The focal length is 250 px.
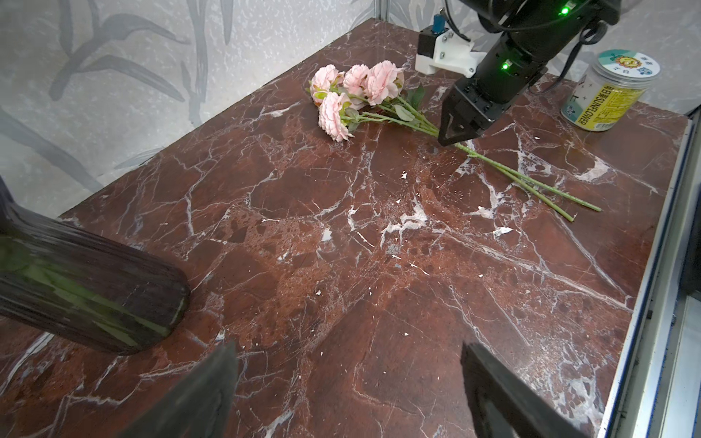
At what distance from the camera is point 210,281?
328mm

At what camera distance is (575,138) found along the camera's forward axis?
0.419 metres

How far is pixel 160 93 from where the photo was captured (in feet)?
1.467

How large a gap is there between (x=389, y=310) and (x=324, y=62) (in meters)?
0.559

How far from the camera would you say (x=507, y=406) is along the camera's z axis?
0.222 feet

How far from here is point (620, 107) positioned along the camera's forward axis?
38.6 centimetres

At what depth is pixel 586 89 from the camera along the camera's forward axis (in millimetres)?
401

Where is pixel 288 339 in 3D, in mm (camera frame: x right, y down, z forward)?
(-71, 133, 286)

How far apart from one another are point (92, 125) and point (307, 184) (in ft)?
1.191

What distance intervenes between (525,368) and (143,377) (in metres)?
0.418

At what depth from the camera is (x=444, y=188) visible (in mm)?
383

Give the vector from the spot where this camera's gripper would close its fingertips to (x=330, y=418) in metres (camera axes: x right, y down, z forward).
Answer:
(-0.019, 0.138, 0.151)

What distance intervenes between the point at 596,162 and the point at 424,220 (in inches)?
11.82

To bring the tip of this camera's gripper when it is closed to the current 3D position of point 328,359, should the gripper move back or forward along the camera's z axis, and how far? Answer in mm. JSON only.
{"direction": "forward", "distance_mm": 178}

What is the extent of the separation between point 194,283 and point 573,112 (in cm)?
66.0

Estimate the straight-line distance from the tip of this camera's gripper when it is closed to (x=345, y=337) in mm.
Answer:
204

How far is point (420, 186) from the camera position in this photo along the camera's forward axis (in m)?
0.387

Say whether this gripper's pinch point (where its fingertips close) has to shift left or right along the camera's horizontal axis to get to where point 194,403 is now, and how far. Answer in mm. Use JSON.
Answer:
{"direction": "left", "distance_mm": 45}

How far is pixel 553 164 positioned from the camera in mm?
392

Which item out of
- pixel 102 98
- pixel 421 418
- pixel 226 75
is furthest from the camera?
pixel 226 75

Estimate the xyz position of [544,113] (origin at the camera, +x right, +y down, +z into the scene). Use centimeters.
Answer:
(36.3, -18.1, 45.5)

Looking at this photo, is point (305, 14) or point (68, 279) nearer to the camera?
point (68, 279)

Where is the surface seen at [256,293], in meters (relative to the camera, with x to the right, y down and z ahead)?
(-0.119, 0.091, 0.316)

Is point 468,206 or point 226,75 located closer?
point 468,206

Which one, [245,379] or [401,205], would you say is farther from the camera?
[401,205]

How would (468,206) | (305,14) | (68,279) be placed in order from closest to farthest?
(68,279), (468,206), (305,14)

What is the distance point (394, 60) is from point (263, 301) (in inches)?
22.38
